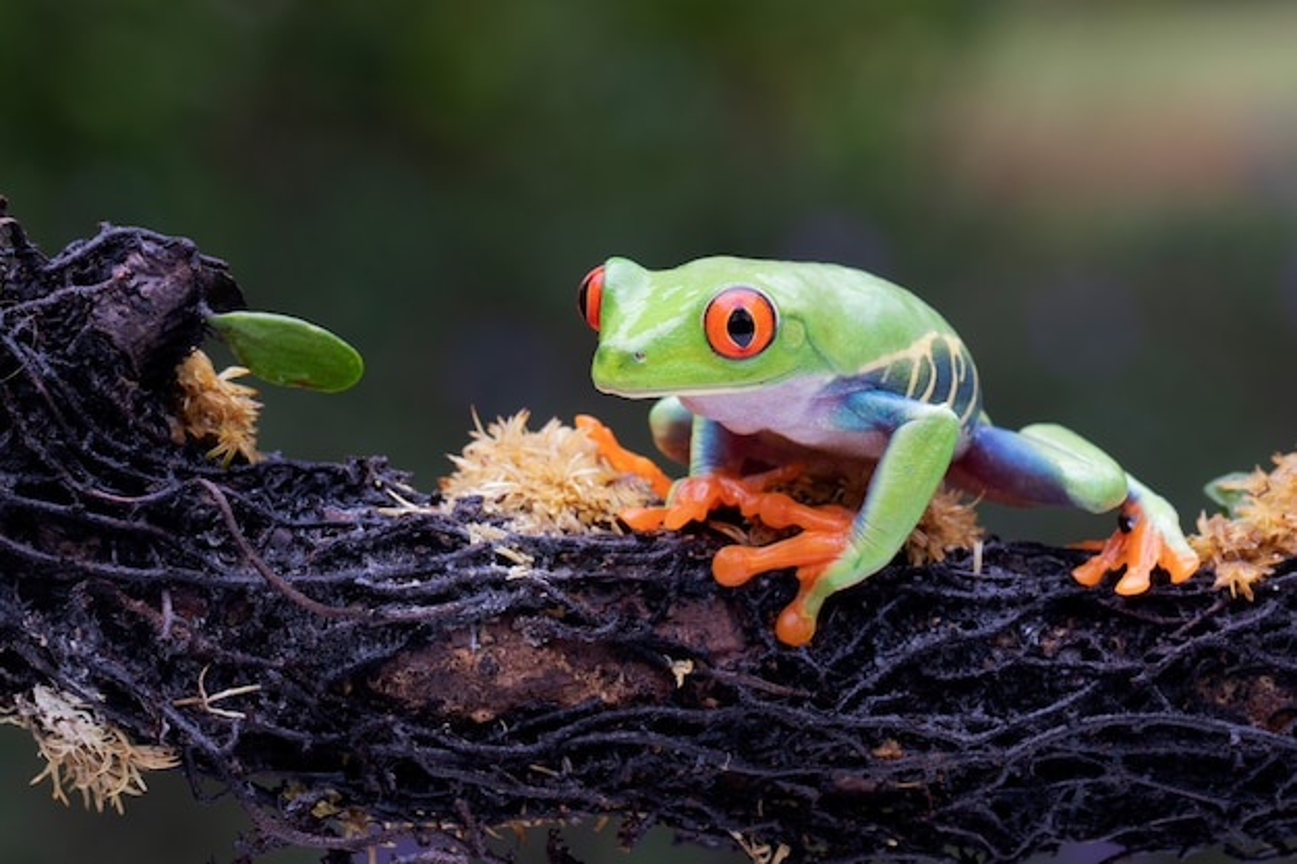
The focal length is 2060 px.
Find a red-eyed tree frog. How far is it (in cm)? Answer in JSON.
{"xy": [838, 415], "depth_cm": 19.3}
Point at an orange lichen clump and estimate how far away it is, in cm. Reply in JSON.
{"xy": [543, 477], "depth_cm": 19.5}
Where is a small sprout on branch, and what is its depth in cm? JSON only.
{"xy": [289, 351], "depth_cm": 19.2}
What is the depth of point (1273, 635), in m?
0.190
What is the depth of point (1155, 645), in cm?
19.0
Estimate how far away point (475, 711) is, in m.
0.181
